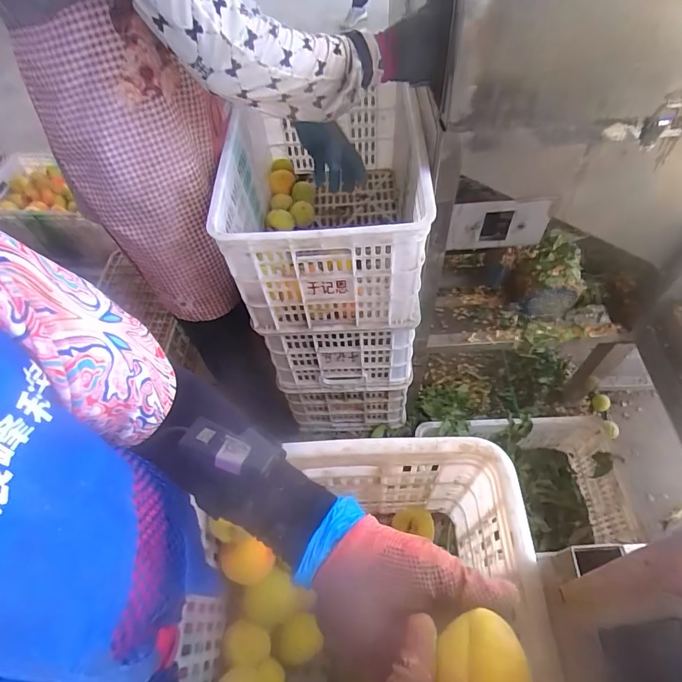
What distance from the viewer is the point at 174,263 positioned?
780 millimetres

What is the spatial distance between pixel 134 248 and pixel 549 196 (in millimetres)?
761

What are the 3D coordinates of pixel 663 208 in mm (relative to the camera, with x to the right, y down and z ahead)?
(628, -258, 834)

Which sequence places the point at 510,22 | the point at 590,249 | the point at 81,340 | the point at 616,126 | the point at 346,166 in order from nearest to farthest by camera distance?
1. the point at 81,340
2. the point at 510,22
3. the point at 616,126
4. the point at 346,166
5. the point at 590,249

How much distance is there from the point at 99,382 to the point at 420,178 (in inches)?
21.65

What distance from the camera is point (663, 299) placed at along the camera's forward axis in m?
1.100

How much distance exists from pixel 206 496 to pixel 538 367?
1444 mm

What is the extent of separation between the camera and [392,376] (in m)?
1.035

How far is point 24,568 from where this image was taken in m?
0.183

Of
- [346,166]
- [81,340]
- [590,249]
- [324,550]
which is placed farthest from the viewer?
[590,249]

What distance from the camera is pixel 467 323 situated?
1711 mm

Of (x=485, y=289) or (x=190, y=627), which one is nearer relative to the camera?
(x=190, y=627)

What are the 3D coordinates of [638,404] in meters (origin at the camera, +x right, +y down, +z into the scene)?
(1.085, 0.233, 1.564)

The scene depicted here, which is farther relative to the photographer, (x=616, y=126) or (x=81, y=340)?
(x=616, y=126)

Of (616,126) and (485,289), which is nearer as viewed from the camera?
(616,126)

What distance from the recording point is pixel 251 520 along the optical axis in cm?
32.7

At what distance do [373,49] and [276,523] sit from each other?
603mm

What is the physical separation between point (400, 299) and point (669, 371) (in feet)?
2.902

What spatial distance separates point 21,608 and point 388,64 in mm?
835

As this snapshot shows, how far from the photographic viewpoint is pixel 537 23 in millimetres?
594

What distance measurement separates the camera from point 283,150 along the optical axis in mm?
1021

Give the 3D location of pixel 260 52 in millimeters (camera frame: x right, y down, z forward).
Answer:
(-94, -336, 499)

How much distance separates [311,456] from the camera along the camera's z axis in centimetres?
45.7
